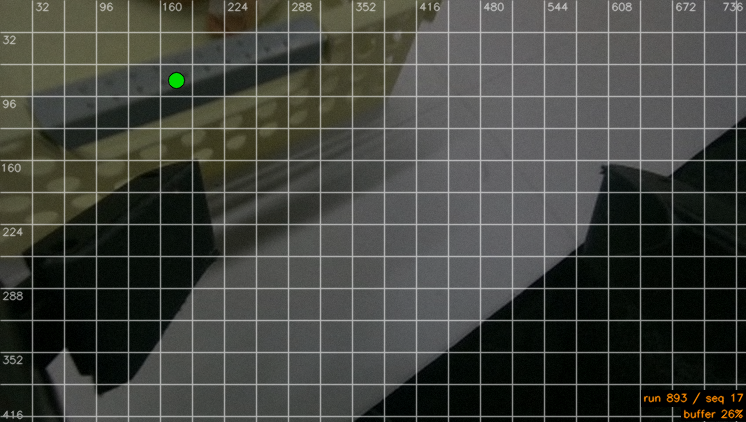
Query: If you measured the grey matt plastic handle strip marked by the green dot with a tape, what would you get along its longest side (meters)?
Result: roughly 0.077 metres
